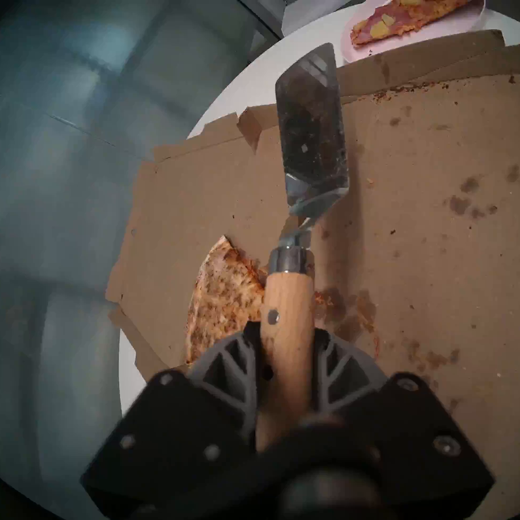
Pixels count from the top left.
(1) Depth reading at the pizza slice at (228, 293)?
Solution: Roughly 31.1 centimeters
